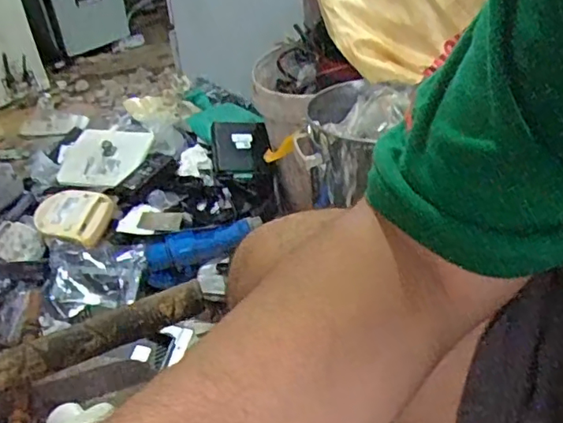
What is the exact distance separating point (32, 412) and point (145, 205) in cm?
74.2

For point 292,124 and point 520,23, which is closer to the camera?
point 520,23

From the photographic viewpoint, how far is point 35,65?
2.086 metres

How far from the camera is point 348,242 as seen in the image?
0.300 metres

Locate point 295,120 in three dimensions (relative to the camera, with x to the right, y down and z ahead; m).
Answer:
(0.027, -0.178, 1.118)

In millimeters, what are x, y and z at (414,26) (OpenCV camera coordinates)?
(223, -310, 957)

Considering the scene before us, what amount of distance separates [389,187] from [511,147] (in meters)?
0.065

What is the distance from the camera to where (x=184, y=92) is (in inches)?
59.42

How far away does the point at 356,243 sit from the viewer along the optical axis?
297 millimetres

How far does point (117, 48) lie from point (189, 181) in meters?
1.492

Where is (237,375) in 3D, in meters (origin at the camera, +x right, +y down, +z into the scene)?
(-0.019, 0.070, 0.245)

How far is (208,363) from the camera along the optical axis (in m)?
0.250

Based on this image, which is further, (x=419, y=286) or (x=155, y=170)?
(x=155, y=170)

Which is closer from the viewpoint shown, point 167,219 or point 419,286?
point 419,286

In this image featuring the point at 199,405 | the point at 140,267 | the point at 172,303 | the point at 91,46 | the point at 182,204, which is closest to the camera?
the point at 199,405

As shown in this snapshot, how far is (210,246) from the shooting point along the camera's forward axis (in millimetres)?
1122

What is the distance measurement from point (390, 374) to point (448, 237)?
0.073m

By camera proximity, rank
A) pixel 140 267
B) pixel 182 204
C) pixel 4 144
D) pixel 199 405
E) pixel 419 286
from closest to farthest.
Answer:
pixel 199 405
pixel 419 286
pixel 140 267
pixel 182 204
pixel 4 144

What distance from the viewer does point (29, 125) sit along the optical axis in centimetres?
190.9

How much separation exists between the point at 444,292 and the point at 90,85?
213.2cm

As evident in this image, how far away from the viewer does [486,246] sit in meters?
0.278

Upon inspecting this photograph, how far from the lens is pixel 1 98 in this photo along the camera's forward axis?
81.45 inches

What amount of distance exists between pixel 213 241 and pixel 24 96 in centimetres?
138.5
